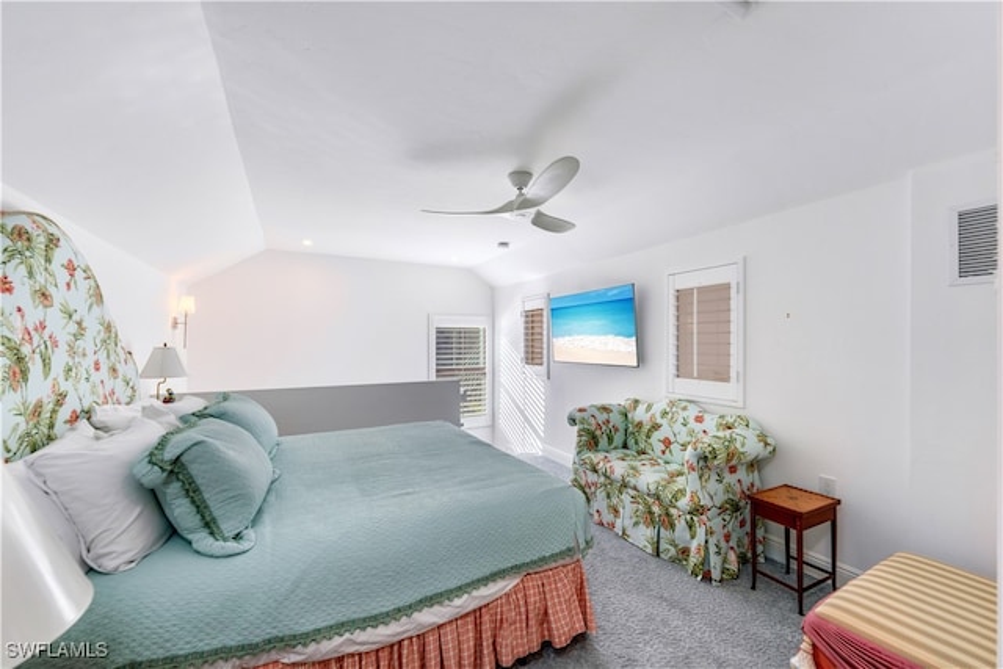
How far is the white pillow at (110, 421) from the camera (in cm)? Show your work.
Edge pixels: (87, 419), (141, 415)
Physical size ≈ 24.8 cm
Size in pixels = sqrt((141 - 87)^2 + (419 - 415)^2) = 54 px
Focal length ≈ 410 px
Distance from the camera = focal length * physical size / size in pixels = 410 * 24.8 / 54 = 188.3 cm
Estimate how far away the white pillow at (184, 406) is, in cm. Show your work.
Edge pixels: (167, 411), (205, 398)
Physical size ≈ 26.5 cm
Size in pixels = sqrt((205 - 167)^2 + (411 - 398)^2) = 40 px
Distance from the camera = focal length * physical size / size in pixels = 410 * 26.5 / 40 = 271.6 cm
